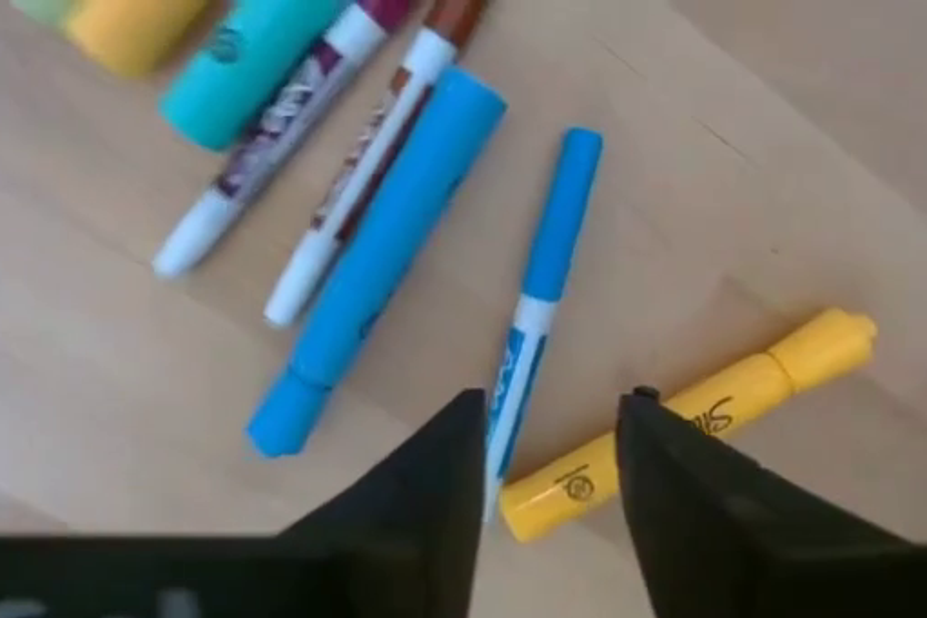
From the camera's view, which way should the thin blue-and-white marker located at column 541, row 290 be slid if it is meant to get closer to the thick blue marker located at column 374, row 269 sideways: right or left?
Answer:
left
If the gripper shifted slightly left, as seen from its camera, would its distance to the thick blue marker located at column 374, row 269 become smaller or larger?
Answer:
smaller
